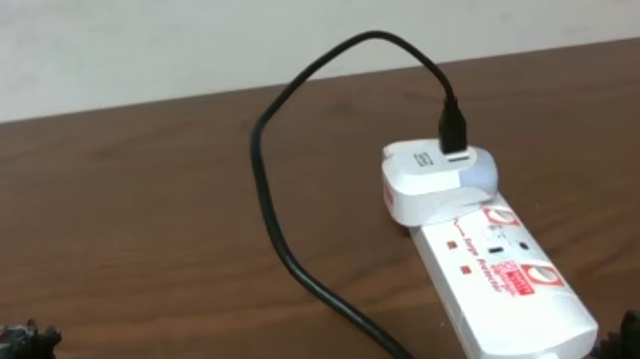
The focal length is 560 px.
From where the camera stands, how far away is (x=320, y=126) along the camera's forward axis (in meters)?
0.523

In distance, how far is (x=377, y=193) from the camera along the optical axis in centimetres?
42.0

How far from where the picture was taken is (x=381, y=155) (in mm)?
467

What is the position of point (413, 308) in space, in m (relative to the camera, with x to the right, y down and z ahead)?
(0.054, 0.074, 0.321)

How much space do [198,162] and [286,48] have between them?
18.5 centimetres

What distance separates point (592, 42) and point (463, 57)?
0.155 meters

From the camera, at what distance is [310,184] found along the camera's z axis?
17.34 inches

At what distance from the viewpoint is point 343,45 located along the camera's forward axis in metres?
0.596

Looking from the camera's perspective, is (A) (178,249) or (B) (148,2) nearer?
(A) (178,249)

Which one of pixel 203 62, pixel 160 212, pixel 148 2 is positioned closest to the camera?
pixel 160 212

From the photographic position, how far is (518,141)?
1.532 feet

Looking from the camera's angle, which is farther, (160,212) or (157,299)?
(160,212)

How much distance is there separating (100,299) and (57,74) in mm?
329

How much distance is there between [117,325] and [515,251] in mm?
235

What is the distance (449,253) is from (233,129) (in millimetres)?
278

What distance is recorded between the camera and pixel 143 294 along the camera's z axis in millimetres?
350

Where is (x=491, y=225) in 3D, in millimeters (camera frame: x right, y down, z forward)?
(103, 28, 338)

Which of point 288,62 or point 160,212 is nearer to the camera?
point 160,212

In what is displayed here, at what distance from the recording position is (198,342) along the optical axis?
313mm

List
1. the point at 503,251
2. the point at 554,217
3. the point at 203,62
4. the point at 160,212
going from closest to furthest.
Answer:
the point at 503,251 → the point at 554,217 → the point at 160,212 → the point at 203,62

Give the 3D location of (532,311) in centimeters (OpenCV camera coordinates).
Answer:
(10.6, 6.6, 27.9)

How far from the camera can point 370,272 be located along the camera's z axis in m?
0.349

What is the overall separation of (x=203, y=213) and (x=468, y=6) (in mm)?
378
